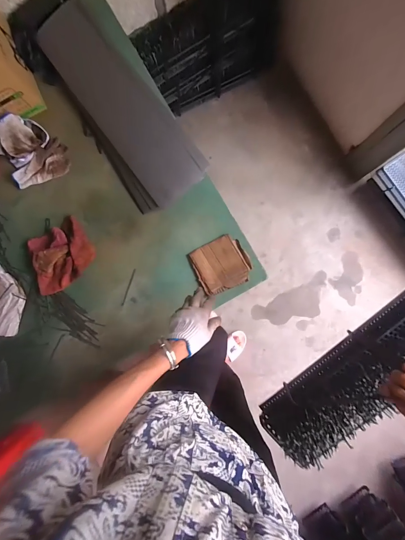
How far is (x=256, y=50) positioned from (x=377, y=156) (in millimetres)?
626

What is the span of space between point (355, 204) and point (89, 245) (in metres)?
1.213

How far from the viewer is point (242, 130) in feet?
3.850

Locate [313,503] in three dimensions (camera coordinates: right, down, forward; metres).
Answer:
(0.530, 1.120, 1.269)

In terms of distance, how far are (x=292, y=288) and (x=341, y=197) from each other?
1.579 ft

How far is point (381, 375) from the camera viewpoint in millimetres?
556

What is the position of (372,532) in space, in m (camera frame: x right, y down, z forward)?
(0.669, 1.035, 1.050)

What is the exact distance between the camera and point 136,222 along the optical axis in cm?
73.0

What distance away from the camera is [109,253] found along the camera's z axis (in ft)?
2.421

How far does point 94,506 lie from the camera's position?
217 mm

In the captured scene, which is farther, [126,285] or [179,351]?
[126,285]

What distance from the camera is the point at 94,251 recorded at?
0.739 metres

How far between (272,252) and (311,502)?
1215mm

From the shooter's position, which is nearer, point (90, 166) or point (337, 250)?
point (90, 166)

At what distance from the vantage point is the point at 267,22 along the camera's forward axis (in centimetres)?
97.1

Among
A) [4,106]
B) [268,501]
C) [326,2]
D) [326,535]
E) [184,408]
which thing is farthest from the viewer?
[326,535]

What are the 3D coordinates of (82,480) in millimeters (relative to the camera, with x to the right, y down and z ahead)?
(-134, 235, 290)

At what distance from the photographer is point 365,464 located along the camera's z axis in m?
1.303

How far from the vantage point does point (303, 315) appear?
4.452 feet

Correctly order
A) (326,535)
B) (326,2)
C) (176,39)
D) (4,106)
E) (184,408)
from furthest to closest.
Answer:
(326,535), (176,39), (326,2), (4,106), (184,408)

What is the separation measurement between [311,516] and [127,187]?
1.672m

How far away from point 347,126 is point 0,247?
1.302 metres
